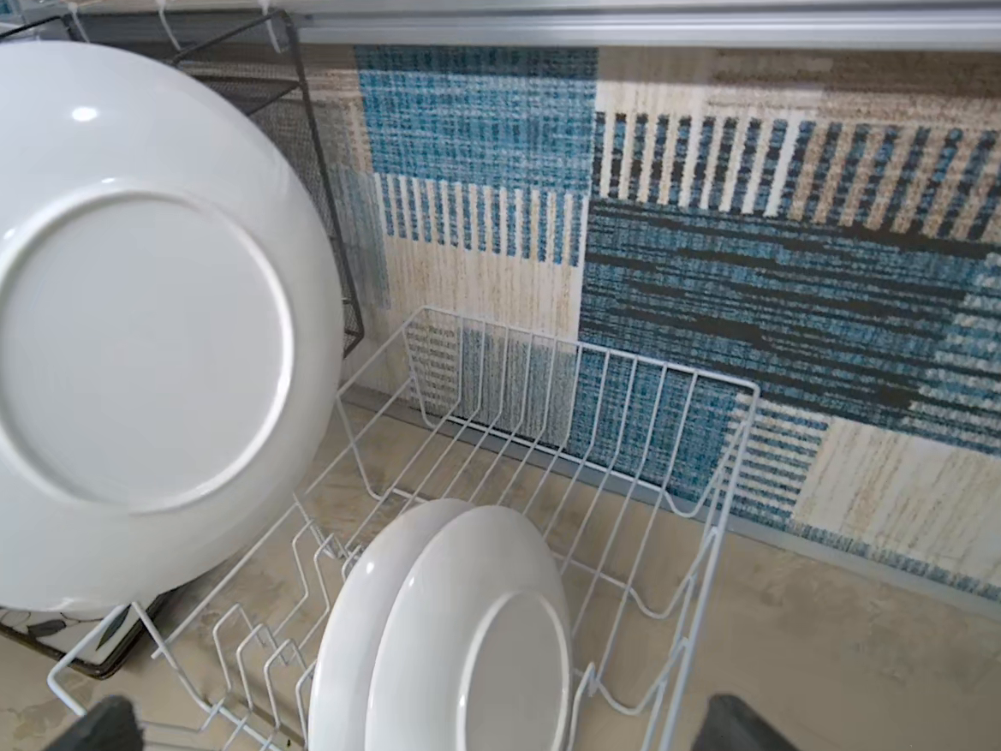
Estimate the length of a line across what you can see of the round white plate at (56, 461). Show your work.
Actual size ≈ 18.6 cm
Edges: (33, 608), (89, 45)
Size in the image = √((89 − 33)² + (608 − 45)²) = 566 px
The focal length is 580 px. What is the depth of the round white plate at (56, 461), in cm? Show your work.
Distance = focal length × actual size / size in the image = 580 × 18.6 / 566 = 19.1 cm
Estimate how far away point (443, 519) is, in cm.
33.2
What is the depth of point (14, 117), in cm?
17.9
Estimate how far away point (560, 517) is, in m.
0.54
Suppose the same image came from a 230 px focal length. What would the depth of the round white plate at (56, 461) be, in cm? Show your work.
Distance = focal length × actual size / size in the image = 230 × 18.6 / 566 = 7.6 cm
